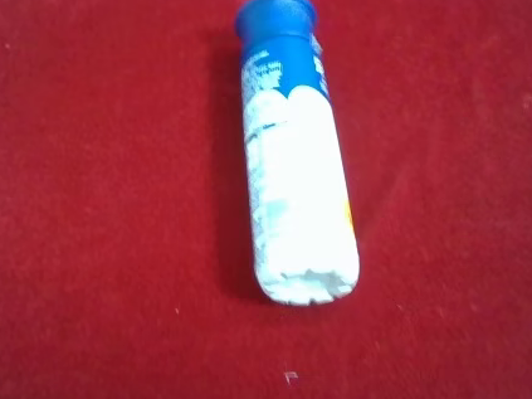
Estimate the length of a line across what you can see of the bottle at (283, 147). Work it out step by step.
True size ~ 4.8 cm
Edges: (246, 152), (337, 142)
Size in the image = sqrt((337 - 246)**2 + (152 - 142)**2) = 92 px
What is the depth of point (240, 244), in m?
0.412
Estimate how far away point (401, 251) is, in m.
0.407
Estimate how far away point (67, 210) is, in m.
0.424
